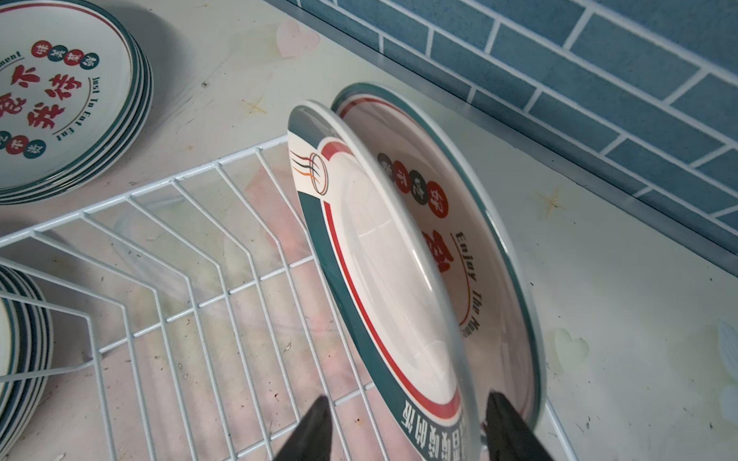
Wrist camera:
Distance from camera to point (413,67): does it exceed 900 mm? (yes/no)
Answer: no
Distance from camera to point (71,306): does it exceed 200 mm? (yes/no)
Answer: yes
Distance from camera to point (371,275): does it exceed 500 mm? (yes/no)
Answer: no
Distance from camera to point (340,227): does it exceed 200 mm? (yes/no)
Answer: yes
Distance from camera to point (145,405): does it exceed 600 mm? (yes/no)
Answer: no
